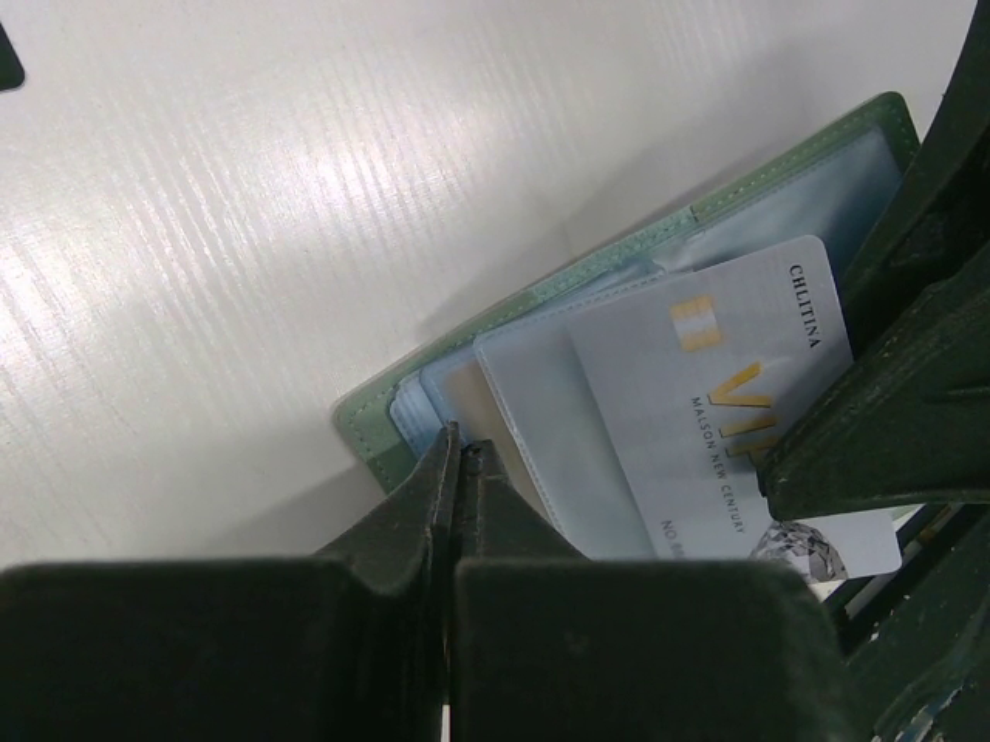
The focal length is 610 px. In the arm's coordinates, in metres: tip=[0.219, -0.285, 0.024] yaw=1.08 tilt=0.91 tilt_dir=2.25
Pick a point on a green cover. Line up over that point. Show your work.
Green cover: pixel (365, 425)
Going straight down, the gripper lands at: (455, 447)
Offset right in the image ≈ -0.024 m
Offset up in the image ≈ 0.007 m
Image right, in the arm's axes = (cos(yaw), sin(yaw)) = (cos(1.08), sin(1.08)) = (0.471, 0.882)
Image up, in the arm's axes = (-sin(yaw), cos(yaw)) = (-0.882, 0.471)
Move = offset right · image right + offset up · image up = -0.024 · (0.471, 0.882) + 0.007 · (-0.882, 0.471) = (-0.017, -0.018) m
New position = tip + move = (0.219, -0.285) + (-0.017, -0.018) = (0.202, -0.303) m
Length of the move = √((-0.017)² + (-0.018)²) = 0.025 m
Lined up to begin with (within 0.02 m)? 0.025 ≥ 0.02, so no
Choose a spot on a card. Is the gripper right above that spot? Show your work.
Card: pixel (706, 362)
Going straight down, the gripper lands at: (455, 447)
Offset right in the image ≈ 0.038 m
Offset up in the image ≈ 0.023 m
Image right, in the arm's axes = (cos(yaw), sin(yaw)) = (cos(1.08), sin(1.08)) = (0.471, 0.882)
Image up, in the arm's axes = (-sin(yaw), cos(yaw)) = (-0.882, 0.471)
Move = offset right · image right + offset up · image up = 0.038 · (0.471, 0.882) + 0.023 · (-0.882, 0.471) = (-0.002, 0.044) m
New position = tip + move = (0.219, -0.285) + (-0.002, 0.044) = (0.217, -0.241) m
Length of the move = √((-0.002)² + 0.044²) = 0.044 m
Lined up (within 0.02 m)? 0.044 ≥ 0.02, so no
